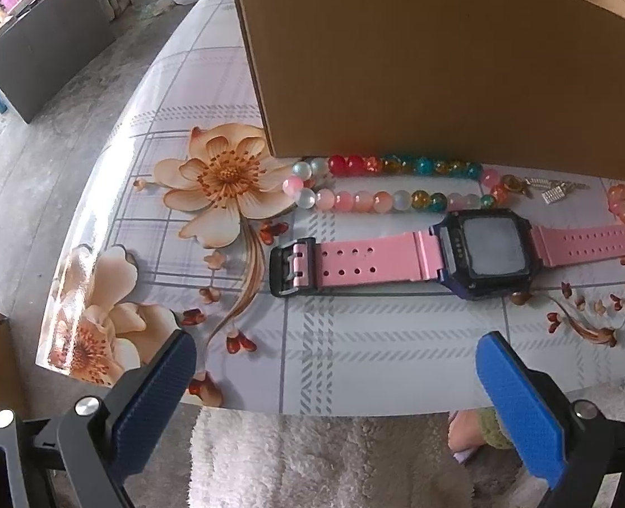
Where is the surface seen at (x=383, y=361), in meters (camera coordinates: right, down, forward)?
(0.028, 0.044, 0.134)

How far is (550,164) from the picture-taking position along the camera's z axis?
163 millimetres

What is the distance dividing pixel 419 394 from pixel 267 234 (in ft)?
0.33

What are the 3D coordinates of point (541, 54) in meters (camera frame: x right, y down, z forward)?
(0.092, -0.081, 0.099)

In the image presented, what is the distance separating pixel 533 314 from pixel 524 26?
12.6 cm

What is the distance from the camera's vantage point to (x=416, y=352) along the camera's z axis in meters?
0.14

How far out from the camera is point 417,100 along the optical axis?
136 mm

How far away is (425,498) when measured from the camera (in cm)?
16.7

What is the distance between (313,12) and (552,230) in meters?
0.15

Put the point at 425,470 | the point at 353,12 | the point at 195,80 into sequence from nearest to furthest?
the point at 353,12, the point at 425,470, the point at 195,80

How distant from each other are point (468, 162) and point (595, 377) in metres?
0.13

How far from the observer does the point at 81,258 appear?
16.4 centimetres

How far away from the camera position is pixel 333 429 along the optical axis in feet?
0.52

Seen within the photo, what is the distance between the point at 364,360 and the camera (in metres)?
0.14

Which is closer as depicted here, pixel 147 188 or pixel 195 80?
pixel 147 188

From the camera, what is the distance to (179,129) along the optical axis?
19.4 cm

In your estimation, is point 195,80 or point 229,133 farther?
point 195,80

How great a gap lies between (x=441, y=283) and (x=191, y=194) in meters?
0.13

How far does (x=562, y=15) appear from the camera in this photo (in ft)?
0.26

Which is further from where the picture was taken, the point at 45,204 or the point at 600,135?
the point at 45,204

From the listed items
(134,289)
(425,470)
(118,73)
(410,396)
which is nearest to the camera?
(410,396)

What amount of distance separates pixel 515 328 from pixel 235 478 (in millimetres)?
162

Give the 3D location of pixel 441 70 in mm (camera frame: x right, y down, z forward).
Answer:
(52, -75, 120)
